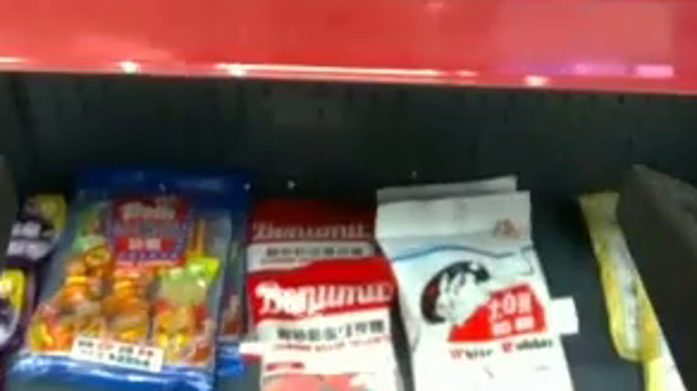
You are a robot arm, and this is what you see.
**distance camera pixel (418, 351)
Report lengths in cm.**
64.1 centimetres

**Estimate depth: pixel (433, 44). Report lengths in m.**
0.309 metres

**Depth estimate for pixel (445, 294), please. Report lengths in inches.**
26.1 inches

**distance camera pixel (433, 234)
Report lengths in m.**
0.699 metres

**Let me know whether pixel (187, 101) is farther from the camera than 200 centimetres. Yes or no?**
No

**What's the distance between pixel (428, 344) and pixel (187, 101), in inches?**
12.0 inches

